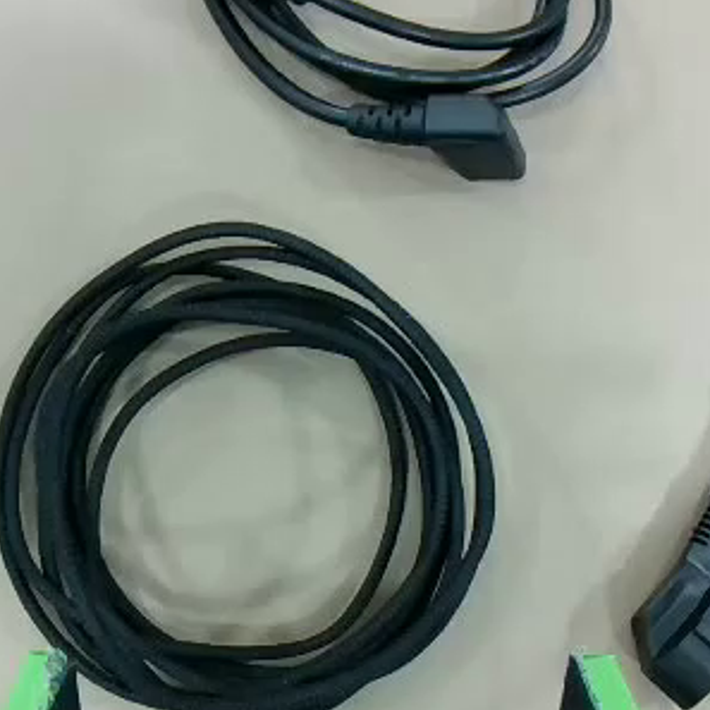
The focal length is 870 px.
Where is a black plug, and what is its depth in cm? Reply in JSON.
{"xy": [469, 130], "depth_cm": 25.5}
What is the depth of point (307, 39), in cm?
26.4
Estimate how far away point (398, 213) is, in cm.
27.3
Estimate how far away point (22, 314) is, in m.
0.249
